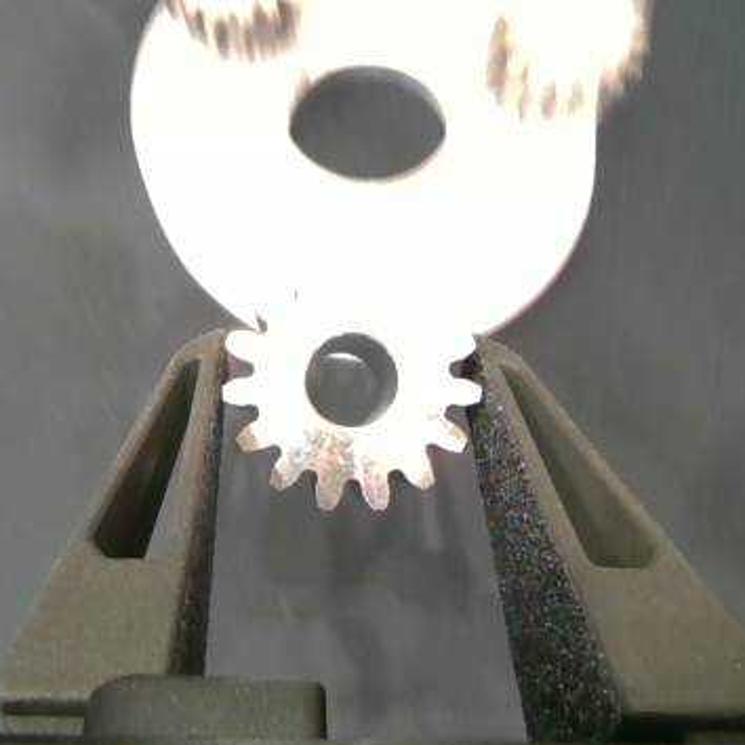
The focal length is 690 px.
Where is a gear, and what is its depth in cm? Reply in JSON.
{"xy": [344, 451], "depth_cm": 10.5}
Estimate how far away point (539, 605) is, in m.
0.084
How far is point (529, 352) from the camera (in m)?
0.210
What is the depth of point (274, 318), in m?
0.108
